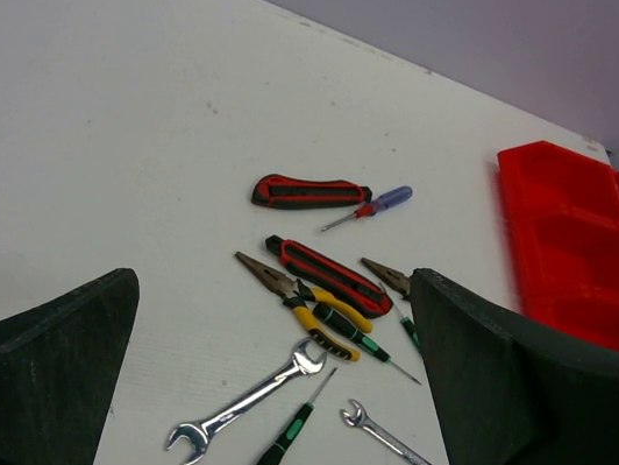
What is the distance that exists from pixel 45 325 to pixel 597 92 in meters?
0.965

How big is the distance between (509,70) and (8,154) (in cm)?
75.4

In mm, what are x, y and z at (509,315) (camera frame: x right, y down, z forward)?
(44, 18, 103)

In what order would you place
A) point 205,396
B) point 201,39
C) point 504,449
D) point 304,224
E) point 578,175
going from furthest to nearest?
point 578,175 > point 201,39 > point 304,224 > point 205,396 > point 504,449

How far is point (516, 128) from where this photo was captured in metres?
0.817

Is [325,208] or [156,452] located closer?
[156,452]

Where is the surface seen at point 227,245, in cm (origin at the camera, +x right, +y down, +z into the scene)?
(-8.5, 1.3, 46.7)

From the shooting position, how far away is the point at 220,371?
1.345 feet

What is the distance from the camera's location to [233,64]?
58.1 cm

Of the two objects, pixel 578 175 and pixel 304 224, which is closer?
pixel 304 224

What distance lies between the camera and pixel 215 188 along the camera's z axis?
0.491m

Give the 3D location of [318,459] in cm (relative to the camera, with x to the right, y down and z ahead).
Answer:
(0.8, 20.7, 41.5)

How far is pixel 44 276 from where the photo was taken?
0.377m

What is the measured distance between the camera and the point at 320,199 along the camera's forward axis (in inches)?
20.81

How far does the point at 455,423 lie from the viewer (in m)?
0.114

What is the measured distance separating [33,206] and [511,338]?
1.396 ft

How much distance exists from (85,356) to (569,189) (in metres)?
0.821

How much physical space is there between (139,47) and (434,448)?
55.4 cm

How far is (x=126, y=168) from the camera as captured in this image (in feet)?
1.487

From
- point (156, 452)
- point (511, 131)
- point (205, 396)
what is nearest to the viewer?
point (156, 452)

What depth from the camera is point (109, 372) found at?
0.126 m

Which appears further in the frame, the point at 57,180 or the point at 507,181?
the point at 507,181

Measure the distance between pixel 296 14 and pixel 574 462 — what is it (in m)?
0.718
